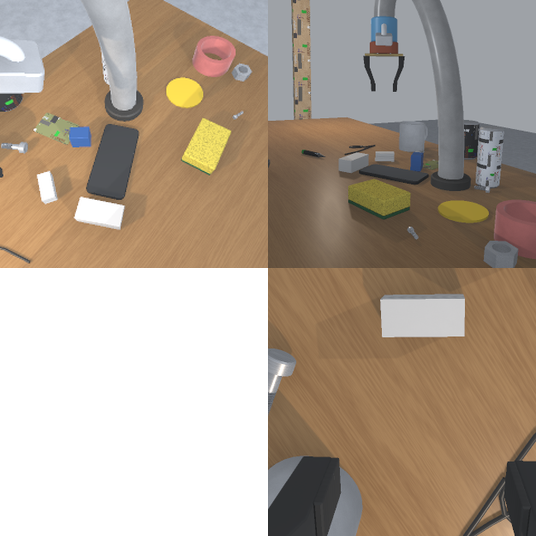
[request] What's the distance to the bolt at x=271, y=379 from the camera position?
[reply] 31.9cm
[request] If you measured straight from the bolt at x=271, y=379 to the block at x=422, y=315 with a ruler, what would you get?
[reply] 11.3cm
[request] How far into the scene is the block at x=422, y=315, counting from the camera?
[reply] 28.9cm
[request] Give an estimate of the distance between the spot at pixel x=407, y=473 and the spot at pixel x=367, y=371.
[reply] 8.7cm
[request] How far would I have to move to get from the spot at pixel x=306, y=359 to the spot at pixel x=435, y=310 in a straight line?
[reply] 10.2cm
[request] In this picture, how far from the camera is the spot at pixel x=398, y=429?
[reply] 34.3cm
